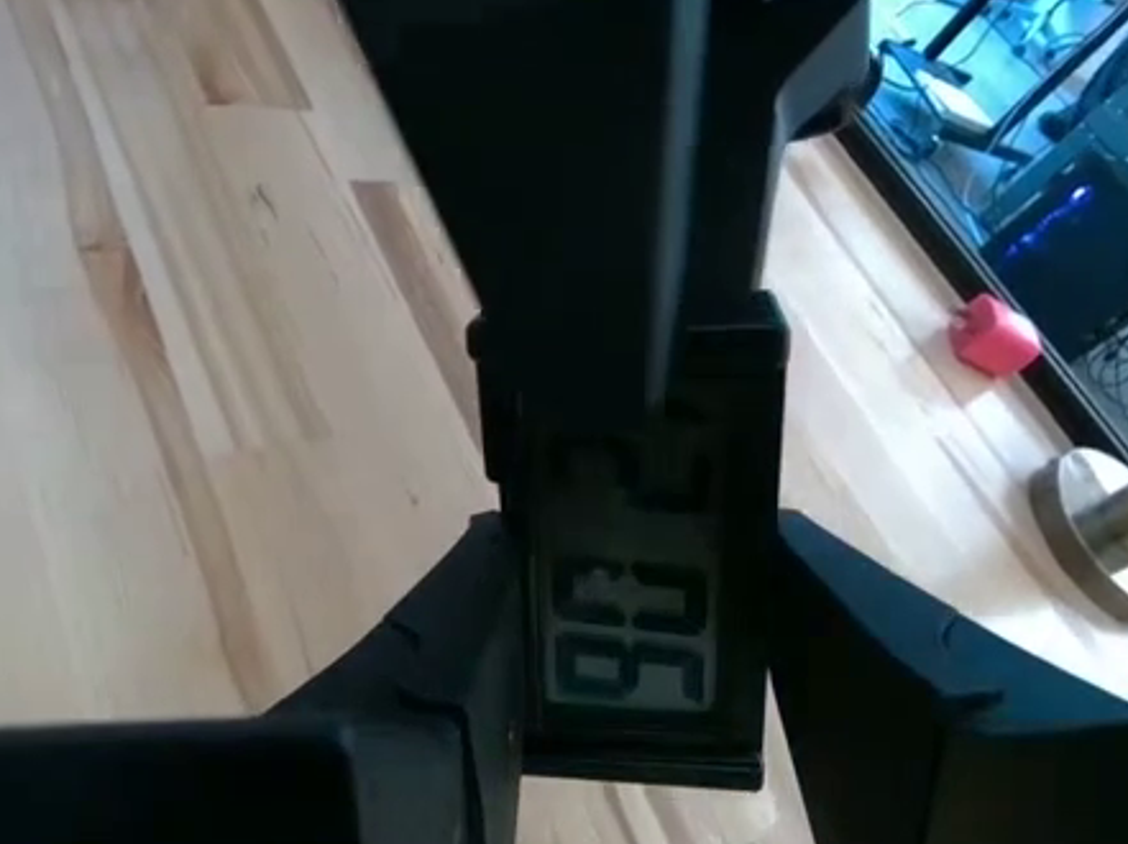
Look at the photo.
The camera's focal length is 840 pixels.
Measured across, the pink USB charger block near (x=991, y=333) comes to 4.9 centimeters.
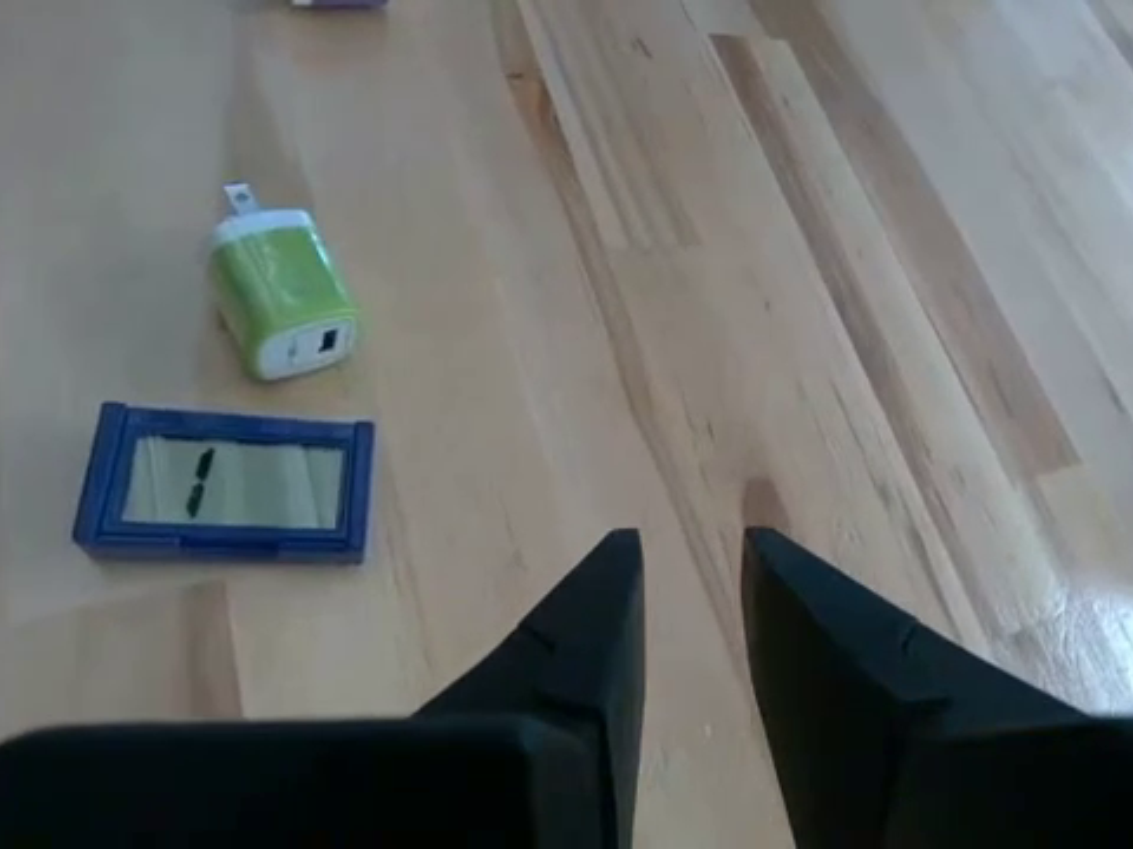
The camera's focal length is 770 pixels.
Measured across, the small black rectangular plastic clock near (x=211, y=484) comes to 3.5 centimeters.
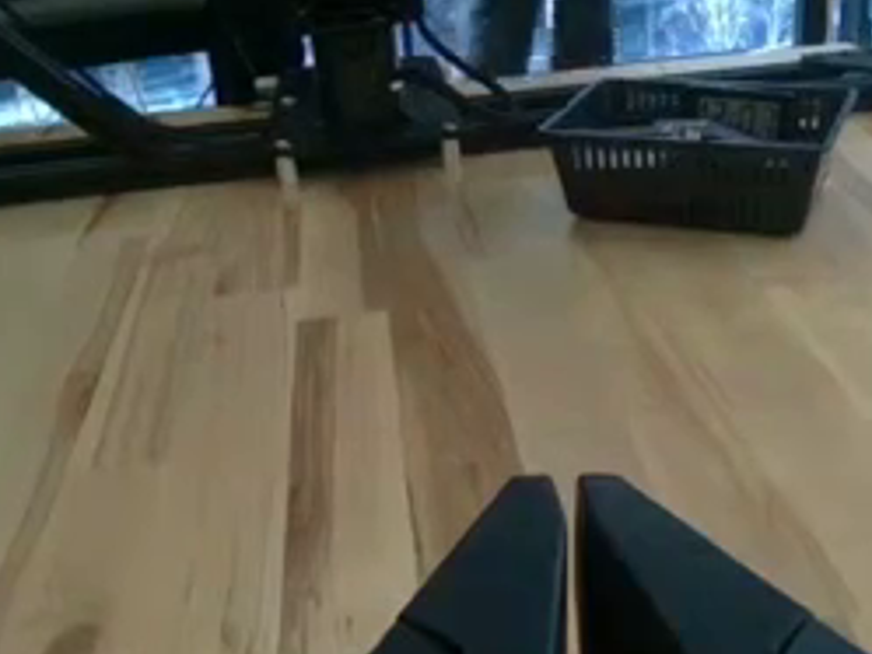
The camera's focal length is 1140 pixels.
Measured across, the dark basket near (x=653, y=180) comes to 14.0 centimeters.
